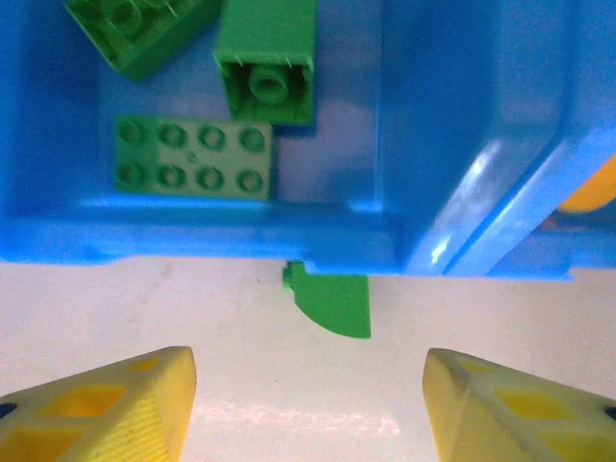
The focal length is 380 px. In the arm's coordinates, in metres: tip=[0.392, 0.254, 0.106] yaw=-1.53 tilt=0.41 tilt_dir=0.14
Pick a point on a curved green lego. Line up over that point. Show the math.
Curved green lego: pixel (337, 303)
Spot straight below the gripper: (316, 312)
Error right in the image ≈ 0.008 m
Error up in the image ≈ 0.003 m
Image right, in the arm's axes = (cos(yaw), sin(yaw)) = (cos(-1.53), sin(-1.53)) = (0.041, -0.999)
Image up, in the arm's axes = (-sin(yaw), cos(yaw)) = (0.999, 0.041)
Move = error right * image right + error up * image up = 0.008 * (0.041, -0.999) + 0.003 * (0.999, 0.041) = (0.003, -0.008) m
Goal = tip + move = (0.392, 0.254) + (0.003, -0.008) = (0.395, 0.246) m
Distance to move = sqrt(0.003^2 + (-0.008)^2) = 0.009 m
Lined up before moving (within 0.02 m)? 0.009 < 0.02, so yes
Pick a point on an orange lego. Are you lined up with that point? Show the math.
Orange lego: pixel (592, 192)
Spot straight below the gripper: (316, 312)
Error right in the image ≈ 0.095 m
Error up in the image ≈ 0.044 m
Image right, in the arm's axes = (cos(yaw), sin(yaw)) = (cos(-1.53), sin(-1.53)) = (0.041, -0.999)
Image up, in the arm's axes = (-sin(yaw), cos(yaw)) = (0.999, 0.041)
Move = error right * image right + error up * image up = 0.095 * (0.041, -0.999) + 0.044 * (0.999, 0.041) = (0.048, -0.093) m
Goal = tip + move = (0.392, 0.254) + (0.048, -0.093) = (0.440, 0.161) m
Distance to move = sqrt(0.048^2 + (-0.093)^2) = 0.105 m
Lined up (within 0.02 m)? 0.105 >= 0.02, so no
